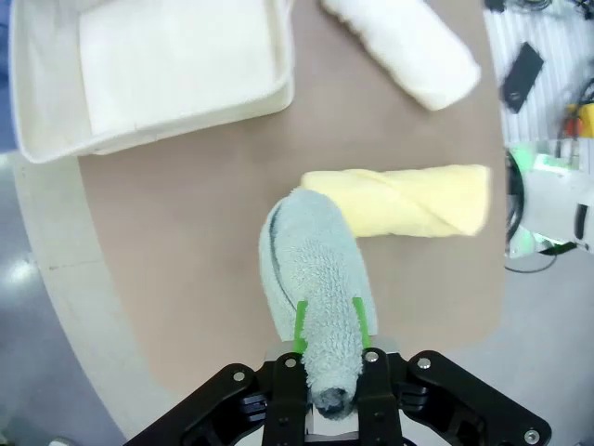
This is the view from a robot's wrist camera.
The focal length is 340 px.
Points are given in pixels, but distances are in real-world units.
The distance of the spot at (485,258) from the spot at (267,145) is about 36 cm.
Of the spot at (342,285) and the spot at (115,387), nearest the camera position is the spot at (342,285).
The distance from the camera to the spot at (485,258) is 46 cm.
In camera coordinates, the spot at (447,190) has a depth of 35 cm.
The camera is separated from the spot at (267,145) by 40 cm.
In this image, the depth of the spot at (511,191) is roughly 54 cm.
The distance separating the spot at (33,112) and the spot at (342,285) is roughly 36 cm.
